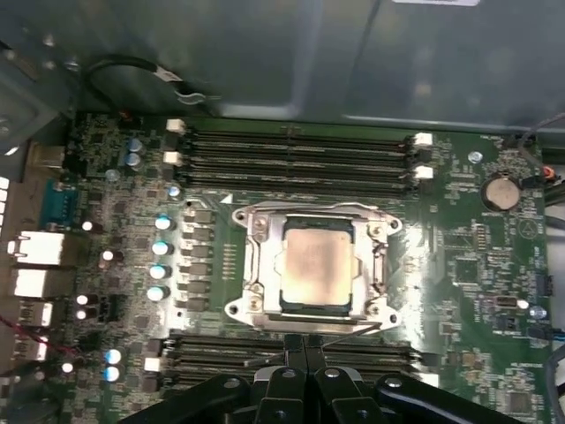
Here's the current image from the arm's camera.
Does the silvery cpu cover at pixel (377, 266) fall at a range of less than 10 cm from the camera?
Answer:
no
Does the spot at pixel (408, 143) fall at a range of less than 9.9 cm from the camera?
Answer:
no
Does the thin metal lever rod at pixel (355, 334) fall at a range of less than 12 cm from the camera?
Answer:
no
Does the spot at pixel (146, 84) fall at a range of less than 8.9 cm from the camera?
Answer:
no
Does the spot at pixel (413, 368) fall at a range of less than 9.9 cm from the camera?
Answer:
no
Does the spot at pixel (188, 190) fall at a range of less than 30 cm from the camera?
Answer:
yes
